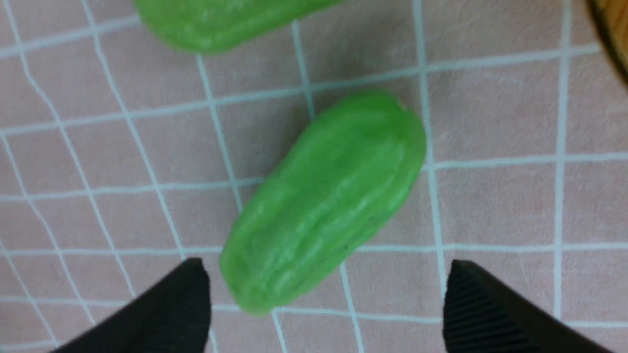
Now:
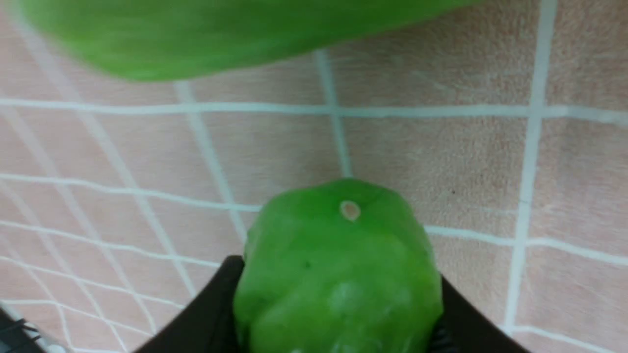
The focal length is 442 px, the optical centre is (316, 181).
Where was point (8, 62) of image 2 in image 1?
[79, 67]
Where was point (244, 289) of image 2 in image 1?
on the gripper
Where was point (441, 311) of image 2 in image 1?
on the gripper
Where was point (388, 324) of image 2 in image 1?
moved
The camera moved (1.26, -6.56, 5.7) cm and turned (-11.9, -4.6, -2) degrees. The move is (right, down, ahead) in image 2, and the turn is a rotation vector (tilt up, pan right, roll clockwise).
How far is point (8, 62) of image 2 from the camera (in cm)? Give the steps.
Same point in image 1: (79, 67)
Lens distortion: small
With the camera's turn undone = (79, 67) rotated by (11.9, 4.6, 2) degrees = (112, -39)
Parallax in x = 112 - 8 = 104 px
Pixels from centre = 112 - 316 = -204 px
Depth = (focal length * move right - pixels from centre * move ahead) / parallax = (442 * 1.26 - (-204) * 5.7) / 104 = (556.92 - (-1162.8)) / 104 = 1719.72 / 104 = 16.5 cm
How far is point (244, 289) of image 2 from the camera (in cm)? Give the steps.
Same point in image 1: it moves with the camera, so can't triangulate
Depth by eye: about 8.6 cm
